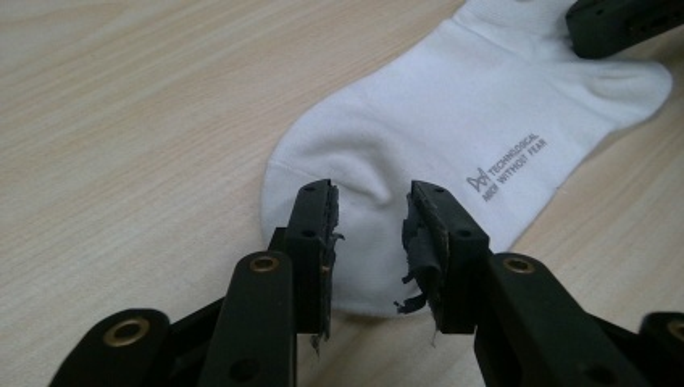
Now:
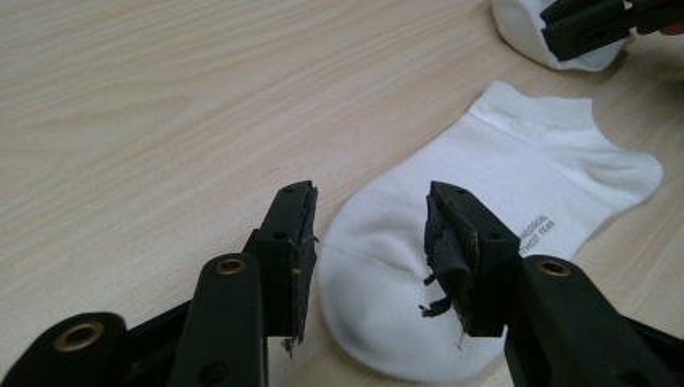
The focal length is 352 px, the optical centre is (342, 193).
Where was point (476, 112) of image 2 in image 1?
[459, 21]
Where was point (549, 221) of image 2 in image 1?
[540, 140]
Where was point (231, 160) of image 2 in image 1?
[163, 72]
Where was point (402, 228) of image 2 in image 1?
[364, 146]
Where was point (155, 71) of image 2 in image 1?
out of view
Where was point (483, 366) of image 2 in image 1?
hidden
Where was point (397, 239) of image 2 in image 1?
[358, 160]
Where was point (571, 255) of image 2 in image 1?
[564, 178]
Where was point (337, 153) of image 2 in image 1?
[292, 65]
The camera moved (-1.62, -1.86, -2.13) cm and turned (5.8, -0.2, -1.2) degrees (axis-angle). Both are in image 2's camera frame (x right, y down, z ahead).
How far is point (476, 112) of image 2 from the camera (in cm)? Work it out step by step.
Same point in image 1: (459, 21)
Lens distortion: small
With the camera's turn undone = (459, 21) rotated by (-5.8, 0.2, 1.2) degrees = (458, 65)
Parallax in y = 65 − 112 = -47 px
Pixels from centre = 65 − 193 = -128 px
Depth = (focal length × move down − pixels from centre × move ahead) ÷ parallax = (352 × (-1.86) − (-128) × (-2.13)) ÷ (-47) = (-654.72 − 272.64) ÷ (-47) = -927.36 ÷ (-47) = 19.7 cm
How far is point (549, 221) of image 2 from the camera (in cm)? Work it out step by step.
Same point in image 1: (540, 140)
Lens distortion: small
With the camera's turn undone = (540, 140) rotated by (-5.8, 0.2, 1.2) degrees = (540, 180)
Parallax in y = 180 − 221 = -41 px
Pixels from centre = 180 − 193 = -13 px
Depth = (focal length × move down − pixels from centre × move ahead) ÷ parallax = (352 × (-1.86) − (-13) × (-2.13)) ÷ (-41) = (-654.72 − 27.69) ÷ (-41) = -682.41 ÷ (-41) = 16.6 cm
